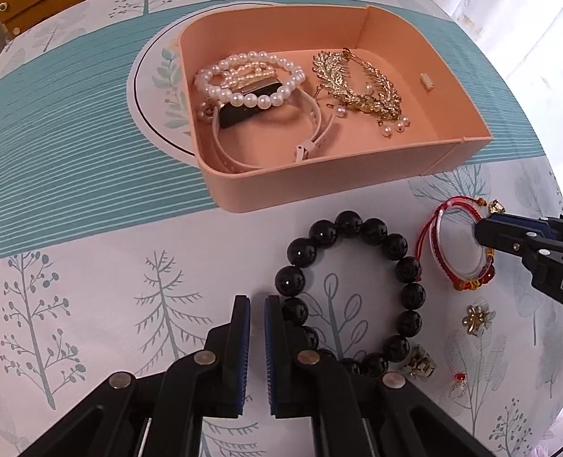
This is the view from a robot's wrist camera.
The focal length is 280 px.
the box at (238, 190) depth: 12 centimetres
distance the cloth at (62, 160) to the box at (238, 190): 14 centimetres
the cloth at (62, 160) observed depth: 15 centimetres
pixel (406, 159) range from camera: 14 centimetres
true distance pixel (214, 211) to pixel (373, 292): 10 centimetres
